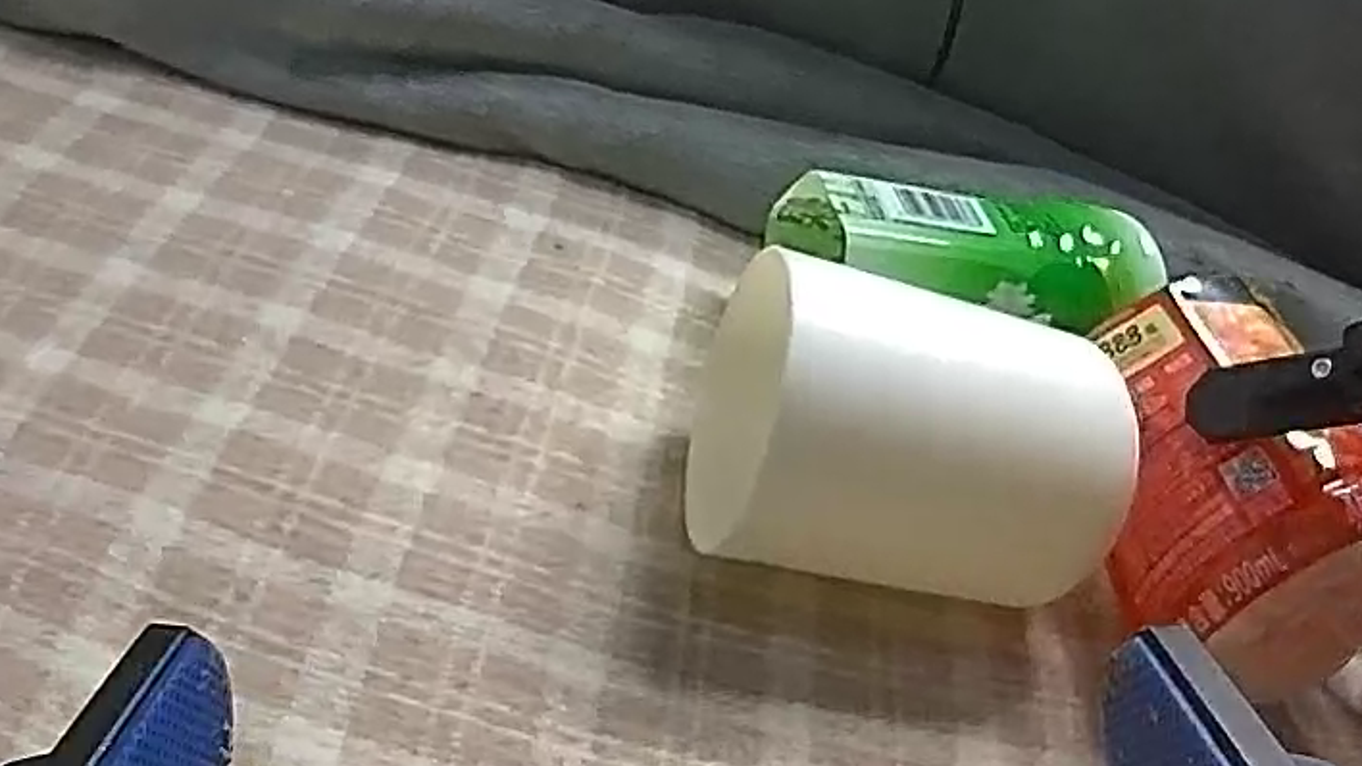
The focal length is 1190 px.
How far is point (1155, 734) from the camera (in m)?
0.10
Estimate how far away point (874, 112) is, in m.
0.40
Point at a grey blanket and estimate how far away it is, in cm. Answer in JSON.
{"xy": [495, 33], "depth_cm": 37.4}
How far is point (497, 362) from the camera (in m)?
0.31
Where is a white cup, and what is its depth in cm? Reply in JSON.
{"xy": [912, 430], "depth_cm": 24.9}
